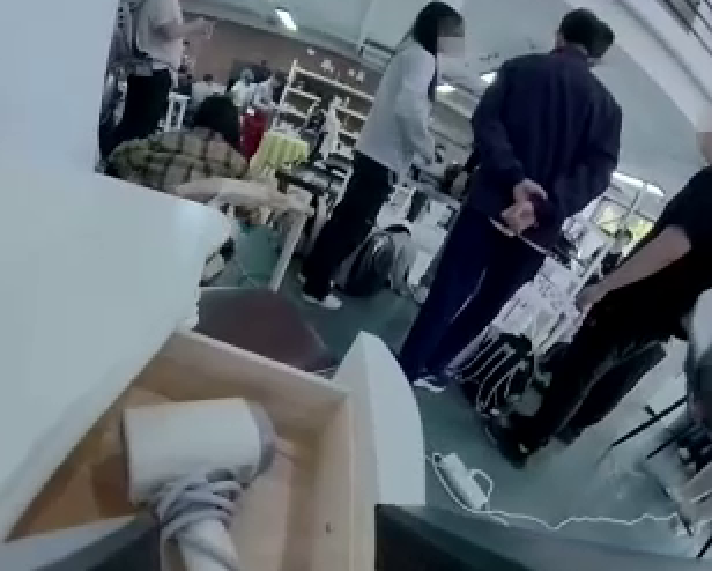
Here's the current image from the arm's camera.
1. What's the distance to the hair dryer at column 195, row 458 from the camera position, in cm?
About 19.4 cm
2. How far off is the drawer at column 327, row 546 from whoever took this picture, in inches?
About 8.5 in
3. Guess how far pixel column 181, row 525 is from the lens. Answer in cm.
About 15.8 cm
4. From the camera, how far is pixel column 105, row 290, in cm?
About 20.3 cm
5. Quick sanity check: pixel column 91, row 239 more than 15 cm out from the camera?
Yep
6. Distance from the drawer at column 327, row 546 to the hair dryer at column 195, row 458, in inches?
About 4.8 in
